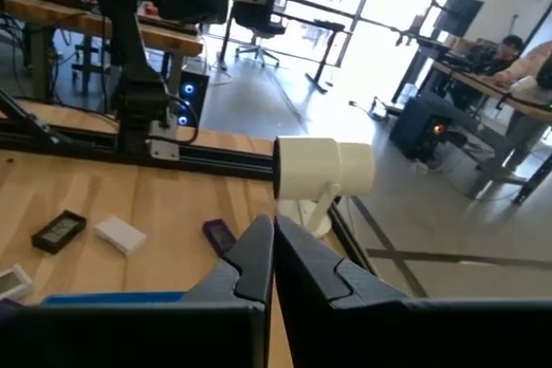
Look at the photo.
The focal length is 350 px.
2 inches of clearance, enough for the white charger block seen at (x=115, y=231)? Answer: Yes
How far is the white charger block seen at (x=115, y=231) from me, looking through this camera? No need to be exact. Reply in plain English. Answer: From where the picture was taken, the white charger block seen at (x=115, y=231) is about 19 inches away.
